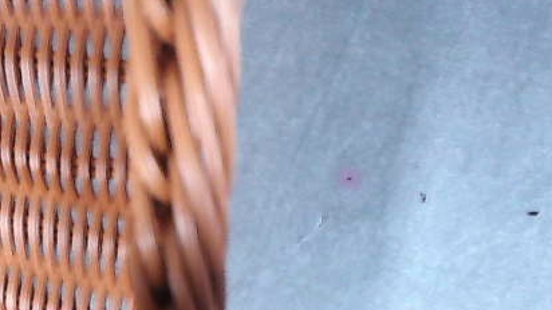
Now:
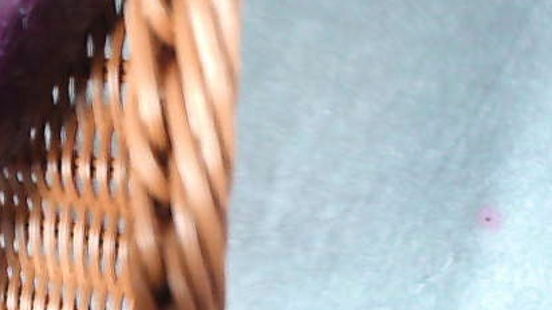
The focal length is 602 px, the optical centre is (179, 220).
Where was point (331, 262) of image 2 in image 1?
hidden
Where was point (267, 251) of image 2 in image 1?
hidden
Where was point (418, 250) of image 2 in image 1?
[292, 213]
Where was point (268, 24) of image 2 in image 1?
hidden
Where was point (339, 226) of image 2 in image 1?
hidden
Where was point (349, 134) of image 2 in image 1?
hidden
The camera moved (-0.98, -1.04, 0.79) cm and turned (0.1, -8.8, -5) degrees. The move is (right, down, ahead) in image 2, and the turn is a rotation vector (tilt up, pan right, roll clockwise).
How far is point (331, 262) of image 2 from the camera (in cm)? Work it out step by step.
Same point in image 1: hidden, so can't triangulate
Depth ≈ 30.2 cm
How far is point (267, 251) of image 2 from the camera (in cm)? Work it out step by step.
Same point in image 1: hidden, so can't triangulate
Depth ≈ 30.9 cm
